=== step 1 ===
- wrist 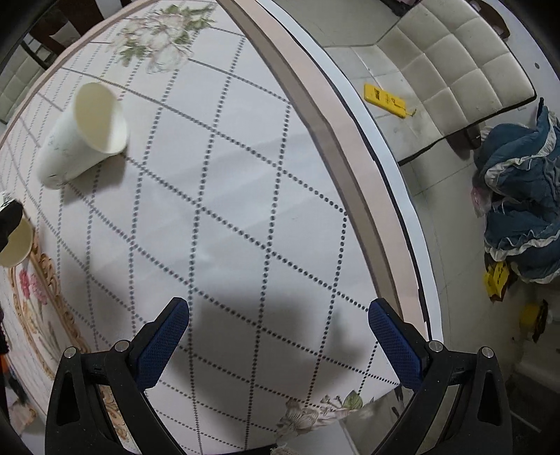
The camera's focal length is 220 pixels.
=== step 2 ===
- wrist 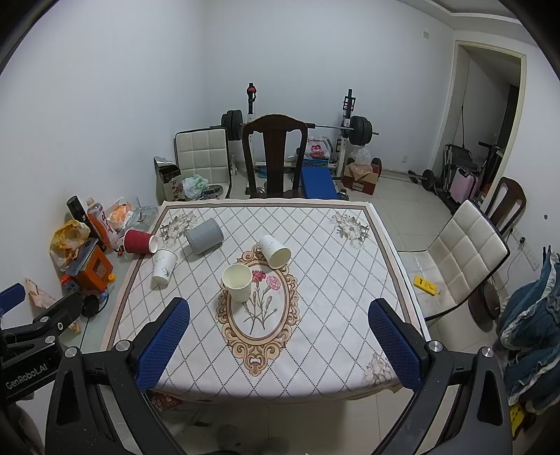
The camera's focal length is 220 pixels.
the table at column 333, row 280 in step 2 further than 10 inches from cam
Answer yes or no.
Yes.
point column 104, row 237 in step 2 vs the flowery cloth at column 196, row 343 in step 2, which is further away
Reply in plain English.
Comparing point column 104, row 237 in step 2 with the flowery cloth at column 196, row 343 in step 2, the object at greater depth is point column 104, row 237 in step 2.
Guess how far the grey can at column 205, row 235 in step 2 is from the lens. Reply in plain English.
Relative to the camera, the grey can at column 205, row 235 in step 2 sits at a depth of 24.9 inches.
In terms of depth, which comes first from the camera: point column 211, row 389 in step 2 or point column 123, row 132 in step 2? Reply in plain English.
Measured from the camera, the closer of point column 211, row 389 in step 2 and point column 123, row 132 in step 2 is point column 211, row 389 in step 2.
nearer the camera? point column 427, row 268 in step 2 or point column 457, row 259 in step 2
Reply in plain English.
Depth-wise, of point column 427, row 268 in step 2 and point column 457, row 259 in step 2, the nearer is point column 457, row 259 in step 2.
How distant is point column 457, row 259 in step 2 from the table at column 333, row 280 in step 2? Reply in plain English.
The vector from the table at column 333, row 280 in step 2 to point column 457, row 259 in step 2 has a length of 31.9 inches.
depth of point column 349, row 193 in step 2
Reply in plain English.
Relative to the camera, point column 349, row 193 in step 2 sits at a depth of 88.6 inches.
